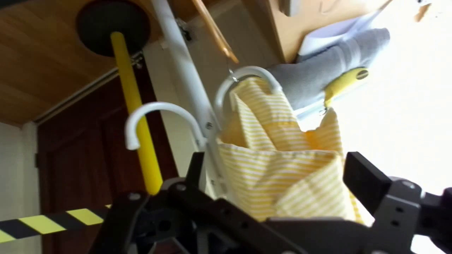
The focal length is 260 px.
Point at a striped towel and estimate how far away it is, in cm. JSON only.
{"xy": [283, 161], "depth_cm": 34.2}
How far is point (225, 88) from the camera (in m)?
0.478
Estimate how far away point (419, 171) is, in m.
0.871
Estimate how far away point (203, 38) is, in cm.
142.6
